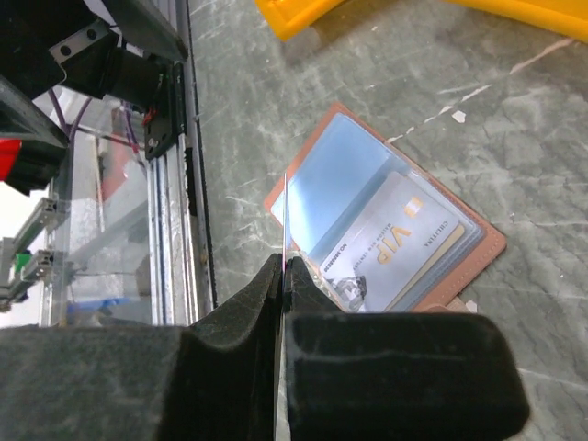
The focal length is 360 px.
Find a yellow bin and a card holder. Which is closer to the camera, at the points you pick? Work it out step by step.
Yellow bin: pixel (288, 17), depth ≈ 28.3 cm
Card holder: pixel (347, 176), depth ≈ 25.1 cm
Depths: 25.1 < 28.3
Closer: card holder
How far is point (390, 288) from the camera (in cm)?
21.7
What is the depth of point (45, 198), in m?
0.775
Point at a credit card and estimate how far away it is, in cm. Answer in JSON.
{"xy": [401, 229], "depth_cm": 21.8}
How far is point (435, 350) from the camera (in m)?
0.032
